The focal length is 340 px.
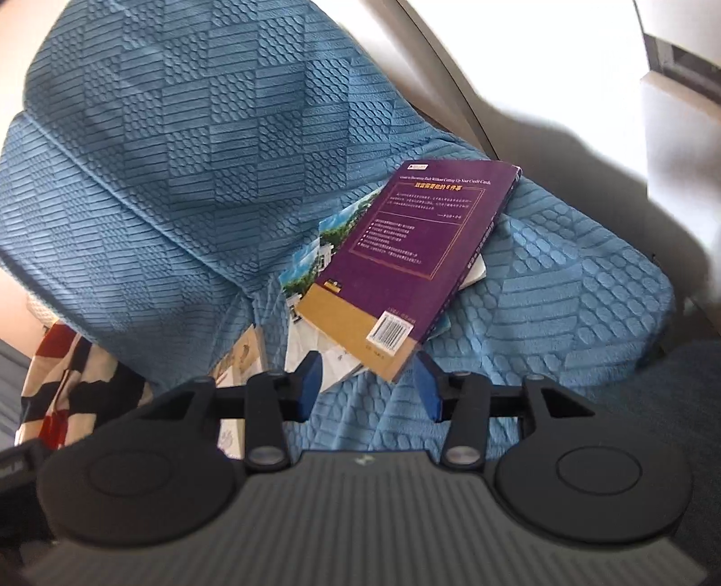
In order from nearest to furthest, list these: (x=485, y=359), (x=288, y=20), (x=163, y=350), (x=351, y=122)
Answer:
(x=485, y=359) → (x=288, y=20) → (x=351, y=122) → (x=163, y=350)

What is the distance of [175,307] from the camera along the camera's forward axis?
466 millimetres

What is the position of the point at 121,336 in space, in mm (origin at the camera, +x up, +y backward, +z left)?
(-95, -476, 435)

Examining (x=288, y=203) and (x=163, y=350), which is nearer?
(x=288, y=203)

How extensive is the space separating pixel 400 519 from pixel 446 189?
27.9 cm

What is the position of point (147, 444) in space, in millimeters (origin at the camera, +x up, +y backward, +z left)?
(-33, -52, 44)

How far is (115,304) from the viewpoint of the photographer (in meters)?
0.430

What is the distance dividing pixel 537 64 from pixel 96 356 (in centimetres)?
83.9

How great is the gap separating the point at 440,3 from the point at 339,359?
14.58 inches

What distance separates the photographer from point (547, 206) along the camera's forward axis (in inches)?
9.14

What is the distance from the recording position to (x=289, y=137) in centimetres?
34.8

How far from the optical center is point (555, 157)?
1.107 ft

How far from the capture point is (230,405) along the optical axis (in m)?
0.081

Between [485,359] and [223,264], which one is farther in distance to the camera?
[223,264]

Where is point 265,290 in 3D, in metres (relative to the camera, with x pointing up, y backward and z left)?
(-0.009, -0.454, 0.138)

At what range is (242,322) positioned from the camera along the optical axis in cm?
47.5

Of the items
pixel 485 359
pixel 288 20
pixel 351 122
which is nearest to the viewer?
pixel 485 359

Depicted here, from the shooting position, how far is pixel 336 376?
0.887 feet

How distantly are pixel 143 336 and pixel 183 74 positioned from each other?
1.429 ft

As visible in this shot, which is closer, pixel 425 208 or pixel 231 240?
pixel 425 208

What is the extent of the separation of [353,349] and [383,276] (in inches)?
2.58

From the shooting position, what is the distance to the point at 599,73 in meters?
0.162

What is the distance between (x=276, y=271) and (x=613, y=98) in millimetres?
434
